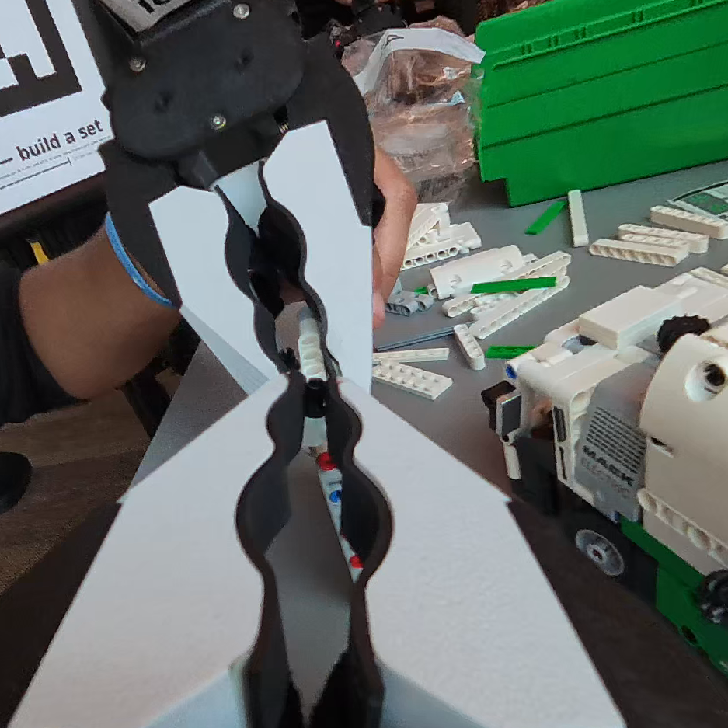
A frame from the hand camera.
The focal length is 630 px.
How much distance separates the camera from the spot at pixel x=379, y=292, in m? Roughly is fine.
0.23 m or so.
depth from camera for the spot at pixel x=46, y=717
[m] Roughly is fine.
The spot at pixel x=46, y=717 sits about 0.06 m away.
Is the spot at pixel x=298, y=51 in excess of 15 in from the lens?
No.
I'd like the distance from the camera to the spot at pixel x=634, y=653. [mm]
Maybe 70 mm.
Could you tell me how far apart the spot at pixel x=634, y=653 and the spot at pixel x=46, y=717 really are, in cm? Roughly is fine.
I get 7 cm.
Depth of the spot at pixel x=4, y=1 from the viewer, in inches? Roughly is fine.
Depth: 21 in.
